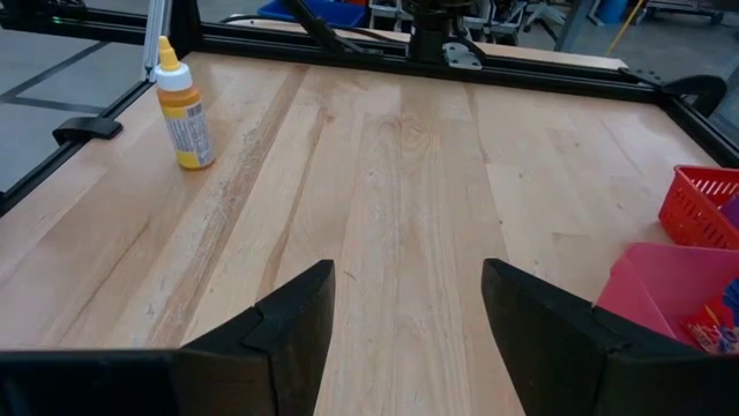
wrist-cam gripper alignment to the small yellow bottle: Left: 17 centimeters; up: 4 centimeters
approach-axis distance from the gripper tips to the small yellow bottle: 23 centimeters
